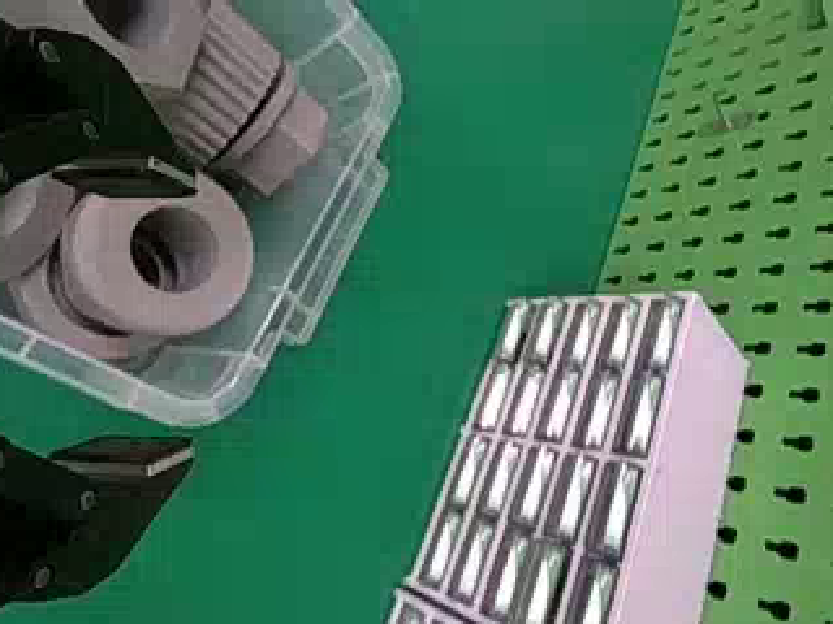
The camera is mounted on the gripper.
What's the physical length of the hexagonal nut at pixel (287,149)? In centimeters, please.
7.5cm
how wide would u say the hexagonal nut at pixel (287,149) is
In centimeters, please.
2.9cm
Estimate the camera's range to the hexagonal nut at pixel (287,149). In centimeters, please.
38.5cm
